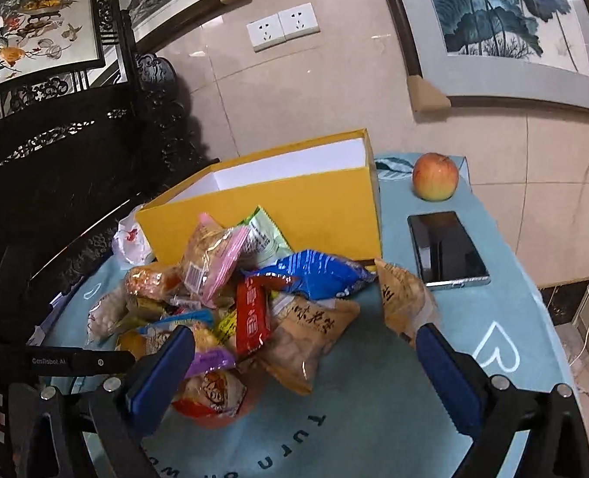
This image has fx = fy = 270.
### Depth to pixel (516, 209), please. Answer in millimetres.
About 561 millimetres from the camera.

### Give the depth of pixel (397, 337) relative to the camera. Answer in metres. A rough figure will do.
Close to 0.20 metres.

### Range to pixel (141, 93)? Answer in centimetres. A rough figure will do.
58 centimetres from the camera.

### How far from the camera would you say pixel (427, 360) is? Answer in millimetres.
Roughly 88 millimetres from the viewpoint.

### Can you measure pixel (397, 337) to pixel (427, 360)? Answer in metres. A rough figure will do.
I'd say 0.12 metres.

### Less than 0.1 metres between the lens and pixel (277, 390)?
no

